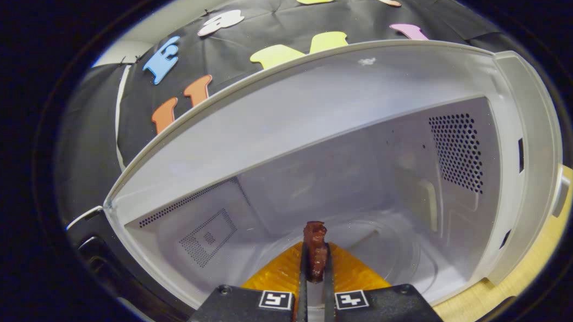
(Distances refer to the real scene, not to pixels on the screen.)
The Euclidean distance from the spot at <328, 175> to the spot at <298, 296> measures 0.236m.
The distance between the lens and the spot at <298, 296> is 0.060m.
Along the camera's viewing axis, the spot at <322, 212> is 0.292m out.
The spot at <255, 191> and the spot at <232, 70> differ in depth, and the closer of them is the spot at <255, 191>.
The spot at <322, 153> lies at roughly 0.278m from the camera.
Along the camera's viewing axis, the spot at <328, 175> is 0.282m out.
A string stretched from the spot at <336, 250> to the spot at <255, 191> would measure 0.221m.
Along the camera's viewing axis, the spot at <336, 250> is 0.110m out.
